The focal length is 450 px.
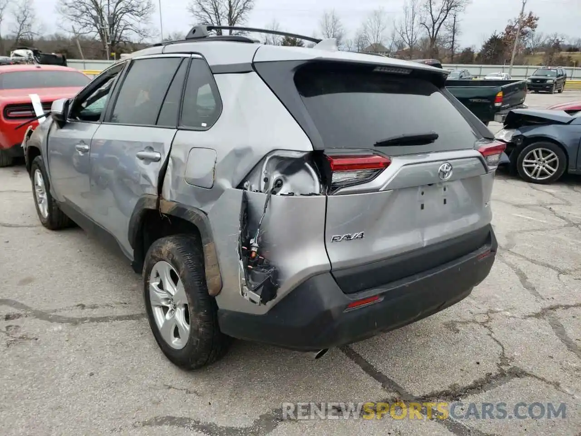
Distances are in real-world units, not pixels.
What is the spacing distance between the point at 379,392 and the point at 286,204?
132 cm

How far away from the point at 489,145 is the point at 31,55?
2211 centimetres

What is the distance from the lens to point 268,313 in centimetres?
209

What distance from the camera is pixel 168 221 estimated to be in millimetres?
2764

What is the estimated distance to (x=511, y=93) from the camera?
11391 millimetres

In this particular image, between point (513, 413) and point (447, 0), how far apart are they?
61186 mm

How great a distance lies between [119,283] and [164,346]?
129cm

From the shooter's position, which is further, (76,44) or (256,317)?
(76,44)

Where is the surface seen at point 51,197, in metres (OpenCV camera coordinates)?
(-2.45, -0.21, 4.63)

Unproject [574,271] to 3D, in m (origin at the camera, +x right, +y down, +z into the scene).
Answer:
(2.66, 0.50, 4.22)

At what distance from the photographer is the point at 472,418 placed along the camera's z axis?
7.73ft

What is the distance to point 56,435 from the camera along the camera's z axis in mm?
2168

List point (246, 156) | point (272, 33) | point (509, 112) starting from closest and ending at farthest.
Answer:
point (246, 156) → point (272, 33) → point (509, 112)

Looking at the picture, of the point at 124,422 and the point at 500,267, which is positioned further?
the point at 500,267

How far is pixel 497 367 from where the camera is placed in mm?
2789

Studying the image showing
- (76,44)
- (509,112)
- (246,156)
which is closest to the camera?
(246,156)

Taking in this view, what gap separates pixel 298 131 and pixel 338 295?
74 centimetres

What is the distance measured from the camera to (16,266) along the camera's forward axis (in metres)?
4.05

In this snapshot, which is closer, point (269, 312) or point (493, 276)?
point (269, 312)

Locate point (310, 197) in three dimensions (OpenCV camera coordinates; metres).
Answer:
(0.08, -0.09, 1.92)

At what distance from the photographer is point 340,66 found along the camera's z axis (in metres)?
2.25

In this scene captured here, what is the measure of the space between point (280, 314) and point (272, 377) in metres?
0.78

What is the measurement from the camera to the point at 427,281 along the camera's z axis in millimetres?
2293
